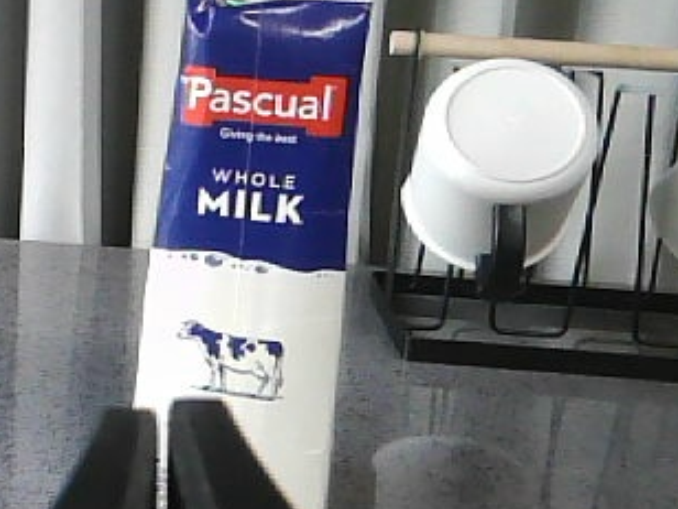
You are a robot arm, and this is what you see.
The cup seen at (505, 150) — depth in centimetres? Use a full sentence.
The camera sees the cup seen at (505, 150) at a depth of 55.3 centimeters.
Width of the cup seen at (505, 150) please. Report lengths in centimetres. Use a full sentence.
The cup seen at (505, 150) has a width of 8.5 centimeters.
